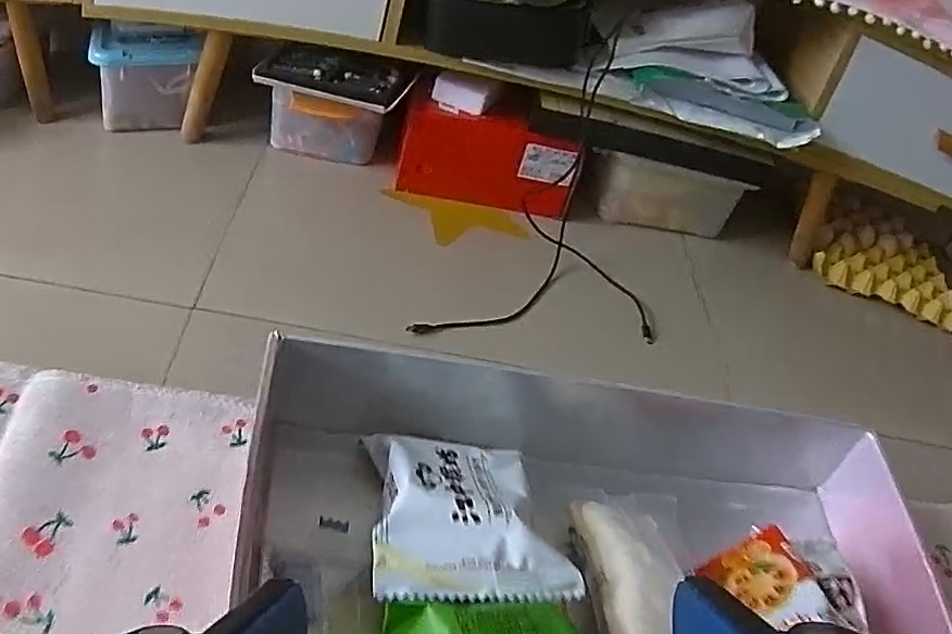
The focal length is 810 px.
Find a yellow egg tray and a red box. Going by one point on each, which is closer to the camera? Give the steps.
Yellow egg tray: at (887, 265), depth ~ 116.8 cm
Red box: at (490, 151), depth ~ 97.4 cm
Depths: 97.4 < 116.8
Closer: red box
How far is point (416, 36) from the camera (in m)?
0.88
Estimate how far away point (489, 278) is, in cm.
93.9
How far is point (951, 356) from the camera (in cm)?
111.6
